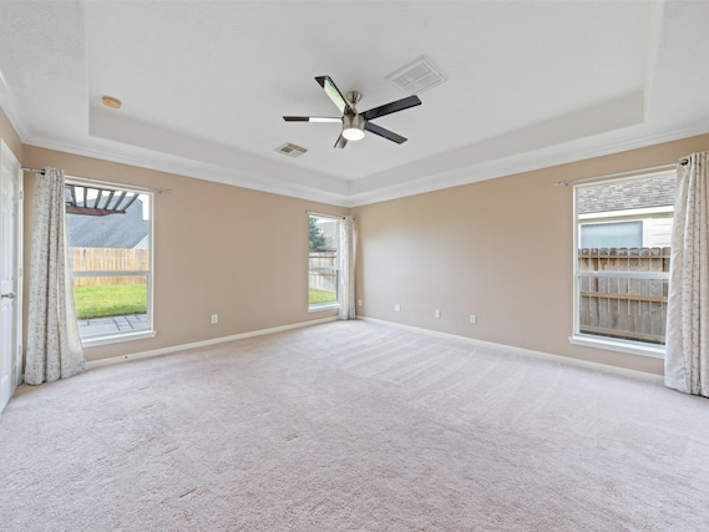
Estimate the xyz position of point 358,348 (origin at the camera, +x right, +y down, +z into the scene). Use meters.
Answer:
(0.06, 1.15, 4.34)

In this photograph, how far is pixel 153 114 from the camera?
3.33 metres

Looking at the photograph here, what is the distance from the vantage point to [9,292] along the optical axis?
2.83 meters

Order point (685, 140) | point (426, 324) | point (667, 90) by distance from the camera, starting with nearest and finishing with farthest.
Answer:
point (667, 90)
point (685, 140)
point (426, 324)

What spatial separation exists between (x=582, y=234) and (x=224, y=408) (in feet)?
14.0

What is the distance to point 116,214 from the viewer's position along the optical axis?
153 inches

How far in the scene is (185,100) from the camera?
3.04m

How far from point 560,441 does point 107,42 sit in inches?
166

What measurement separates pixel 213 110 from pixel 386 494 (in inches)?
142

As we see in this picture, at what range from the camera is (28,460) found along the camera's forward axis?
6.32 ft

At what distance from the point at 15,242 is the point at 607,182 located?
6.17 meters

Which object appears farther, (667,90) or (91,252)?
(91,252)

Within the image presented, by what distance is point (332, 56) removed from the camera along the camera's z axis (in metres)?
2.39

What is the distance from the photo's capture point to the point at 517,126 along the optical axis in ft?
11.7

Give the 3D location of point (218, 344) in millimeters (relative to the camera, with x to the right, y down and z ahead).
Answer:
(-1933, 1125, 4491)

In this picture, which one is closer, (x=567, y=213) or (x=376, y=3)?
(x=376, y=3)

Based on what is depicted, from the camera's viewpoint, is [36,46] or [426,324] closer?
[36,46]

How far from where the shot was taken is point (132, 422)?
2.36m

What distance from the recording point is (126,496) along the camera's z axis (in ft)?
5.36

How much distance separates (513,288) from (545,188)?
1.32m

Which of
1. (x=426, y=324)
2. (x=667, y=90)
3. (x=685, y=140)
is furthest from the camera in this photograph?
(x=426, y=324)

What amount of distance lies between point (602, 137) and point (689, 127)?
66 cm

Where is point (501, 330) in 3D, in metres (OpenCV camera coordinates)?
(2.03, 0.90, 4.27)
